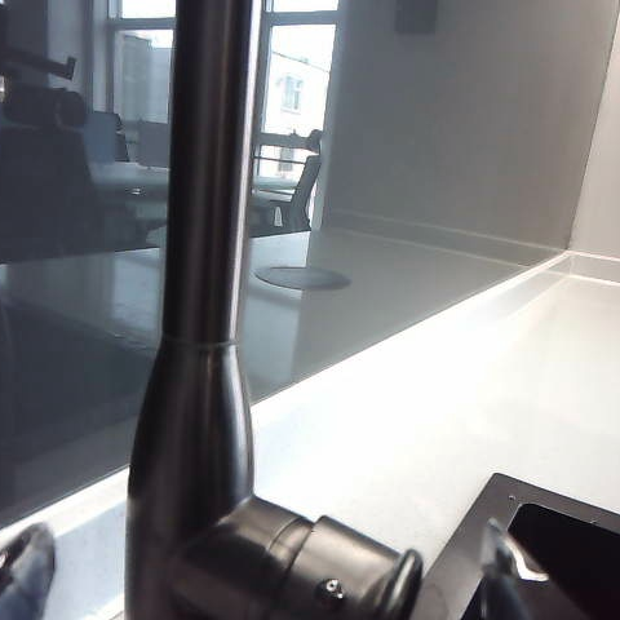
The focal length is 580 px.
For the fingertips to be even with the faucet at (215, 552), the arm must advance 6 centimeters.
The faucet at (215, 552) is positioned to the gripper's left.
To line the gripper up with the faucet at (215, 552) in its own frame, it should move 2 centimeters to the left and 7 centimeters down.
